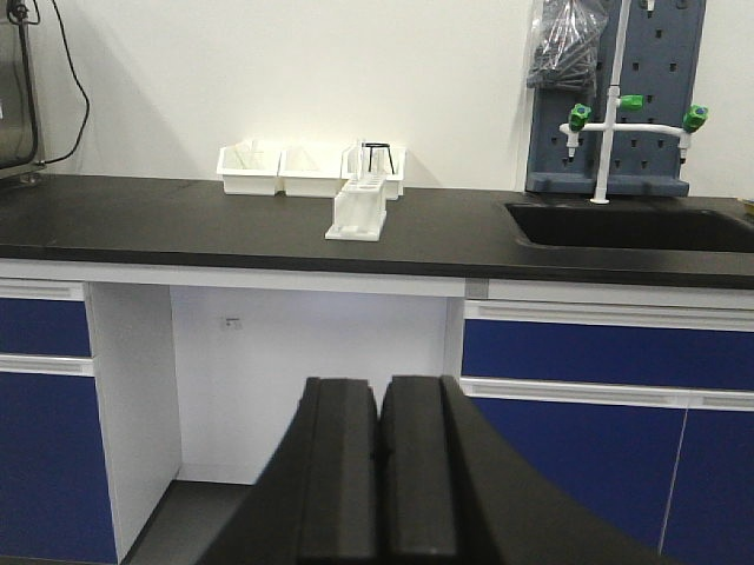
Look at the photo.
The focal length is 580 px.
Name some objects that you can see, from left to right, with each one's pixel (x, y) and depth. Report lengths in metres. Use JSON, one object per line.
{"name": "blue cabinet", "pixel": [27, 326], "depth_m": 1.047}
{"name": "blue cabinet", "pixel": [54, 498], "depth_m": 1.148}
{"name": "white plastic bin", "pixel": [246, 167], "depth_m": 1.546}
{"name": "white plastic bin", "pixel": [305, 170], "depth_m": 1.669}
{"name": "white plastic bin", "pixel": [394, 186], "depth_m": 1.454}
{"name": "blue cabinet", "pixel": [516, 350], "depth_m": 1.000}
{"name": "clear plastic bag", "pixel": [567, 33], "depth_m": 1.464}
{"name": "white lab faucet", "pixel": [579, 123], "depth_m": 1.260}
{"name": "black sink", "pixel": [610, 226], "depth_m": 1.428}
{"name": "blue cabinet", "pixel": [617, 462], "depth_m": 1.045}
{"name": "blue pegboard", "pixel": [662, 47], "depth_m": 1.490}
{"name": "blue cabinet", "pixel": [712, 516], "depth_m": 1.061}

